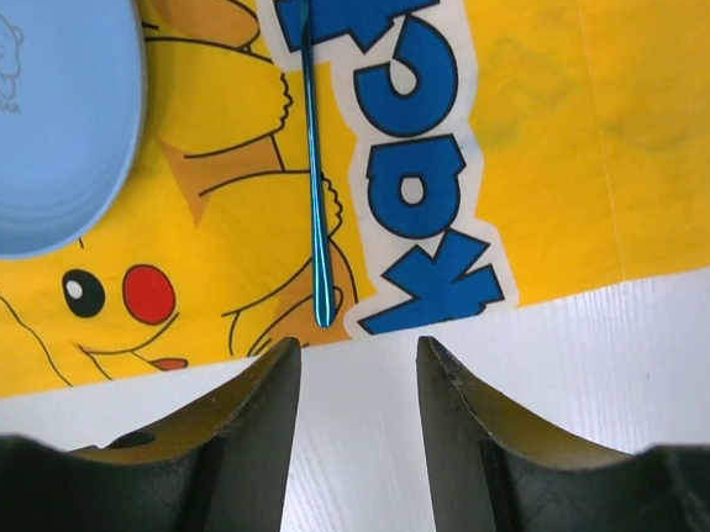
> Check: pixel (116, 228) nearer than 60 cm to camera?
yes
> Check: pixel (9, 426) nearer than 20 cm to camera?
no
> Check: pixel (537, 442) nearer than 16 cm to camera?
yes
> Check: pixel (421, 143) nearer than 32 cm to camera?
yes
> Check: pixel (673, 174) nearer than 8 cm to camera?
no
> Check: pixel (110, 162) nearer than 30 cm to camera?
yes
